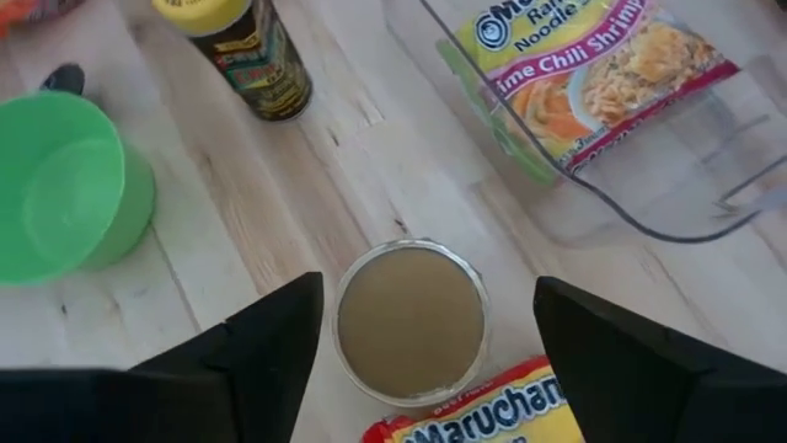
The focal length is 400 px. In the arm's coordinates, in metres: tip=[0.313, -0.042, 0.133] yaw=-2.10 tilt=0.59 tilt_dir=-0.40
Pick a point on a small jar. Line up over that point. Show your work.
Small jar: at (412, 323)
Going straight down, the gripper lands at: (431, 297)
Error right in the picture ≈ -0.007 m
Error up in the picture ≈ -0.009 m
Picture right, in the arm's axes = (cos(yaw), sin(yaw)) = (cos(-2.10), sin(-2.10)) = (-0.505, -0.863)
Picture up, in the arm's axes = (-sin(yaw), cos(yaw)) = (0.863, -0.505)
Move = error right * picture right + error up * picture up = -0.007 * (-0.505, -0.863) + (-0.009) * (0.863, -0.505) = (-0.004, 0.011) m
Goal = tip + move = (0.313, -0.042) + (-0.004, 0.011) = (0.309, -0.031) m
Distance to move = sqrt((-0.004)^2 + 0.011^2) = 0.012 m
Lined up to begin with (within 0.02 m)? 0.012 < 0.02, so yes
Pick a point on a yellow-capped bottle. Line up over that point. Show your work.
Yellow-capped bottle: at (240, 55)
Going straight down, the gripper lands at: (431, 297)
Error right in the picture ≈ -0.098 m
Error up in the picture ≈ 0.126 m
Picture right, in the arm's axes = (cos(yaw), sin(yaw)) = (cos(-2.10), sin(-2.10)) = (-0.505, -0.863)
Picture up, in the arm's axes = (-sin(yaw), cos(yaw)) = (0.863, -0.505)
Move = error right * picture right + error up * picture up = -0.098 * (-0.505, -0.863) + 0.126 * (0.863, -0.505) = (0.158, 0.021) m
Goal = tip + move = (0.313, -0.042) + (0.158, 0.021) = (0.471, -0.021) m
Distance to move = sqrt(0.158^2 + 0.021^2) = 0.159 m
Lined up to begin with (within 0.02 m)? 0.159 >= 0.02, so no
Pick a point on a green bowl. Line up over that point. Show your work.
Green bowl: at (68, 185)
Going straight down, the gripper lands at: (431, 297)
Error right in the picture ≈ -0.255 m
Error up in the picture ≈ 0.081 m
Picture right, in the arm's axes = (cos(yaw), sin(yaw)) = (cos(-2.10), sin(-2.10)) = (-0.505, -0.863)
Picture up, in the arm's axes = (-sin(yaw), cos(yaw)) = (0.863, -0.505)
Move = error right * picture right + error up * picture up = -0.255 * (-0.505, -0.863) + 0.081 * (0.863, -0.505) = (0.199, 0.179) m
Goal = tip + move = (0.313, -0.042) + (0.199, 0.179) = (0.512, 0.137) m
Distance to move = sqrt(0.199^2 + 0.179^2) = 0.268 m
Lined up to begin with (within 0.02 m)? 0.268 >= 0.02, so no
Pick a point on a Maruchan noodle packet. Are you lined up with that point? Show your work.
Maruchan noodle packet: at (493, 412)
Going straight down, the gripper lands at: (431, 297)
Error right in the picture ≈ 0.030 m
Error up in the picture ≈ -0.052 m
Picture right, in the arm's axes = (cos(yaw), sin(yaw)) = (cos(-2.10), sin(-2.10)) = (-0.505, -0.863)
Picture up, in the arm's axes = (-sin(yaw), cos(yaw)) = (0.863, -0.505)
Move = error right * picture right + error up * picture up = 0.030 * (-0.505, -0.863) + (-0.052) * (0.863, -0.505) = (-0.060, 0.000) m
Goal = tip + move = (0.313, -0.042) + (-0.060, 0.000) = (0.253, -0.042) m
Distance to move = sqrt((-0.060)^2 + 0.000^2) = 0.060 m
Lined up (within 0.02 m)? 0.060 >= 0.02, so no
